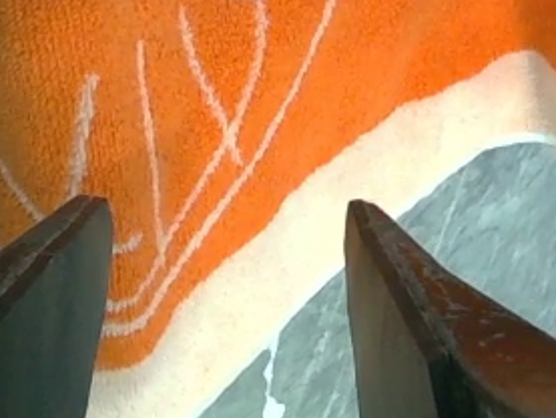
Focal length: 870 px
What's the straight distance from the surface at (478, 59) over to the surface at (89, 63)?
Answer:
20.0 cm
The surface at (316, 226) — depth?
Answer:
31.7 cm
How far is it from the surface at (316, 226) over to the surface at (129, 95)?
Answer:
12.4 cm
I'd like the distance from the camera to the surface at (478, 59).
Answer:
34.7 cm
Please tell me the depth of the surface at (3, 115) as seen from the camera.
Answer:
19.6 cm
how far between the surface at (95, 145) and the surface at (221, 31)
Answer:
5.2 cm
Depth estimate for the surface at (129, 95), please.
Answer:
20.8 cm
